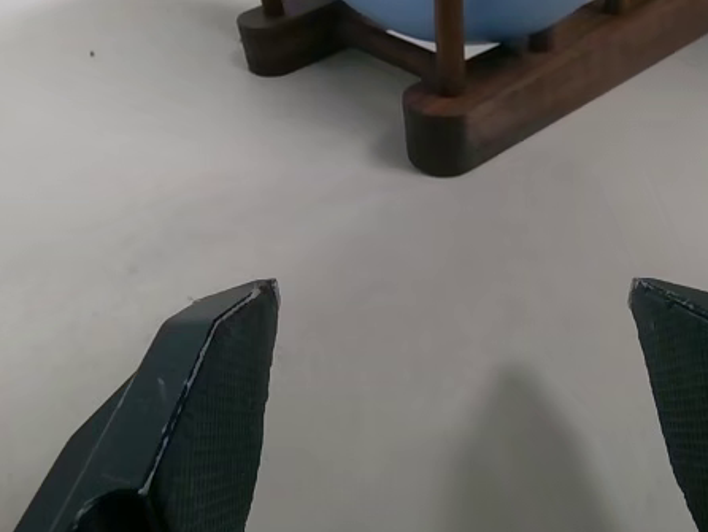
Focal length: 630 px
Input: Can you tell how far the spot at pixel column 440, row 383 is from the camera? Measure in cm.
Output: 12.5 cm.
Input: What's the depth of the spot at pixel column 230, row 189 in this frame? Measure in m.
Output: 0.184 m.
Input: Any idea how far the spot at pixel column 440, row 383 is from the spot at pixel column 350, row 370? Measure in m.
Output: 0.019 m.
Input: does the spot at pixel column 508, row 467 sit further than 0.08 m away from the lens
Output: Yes.
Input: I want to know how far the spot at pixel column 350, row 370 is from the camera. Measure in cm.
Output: 13.0 cm.
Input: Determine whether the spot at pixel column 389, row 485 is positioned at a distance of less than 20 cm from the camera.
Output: Yes.
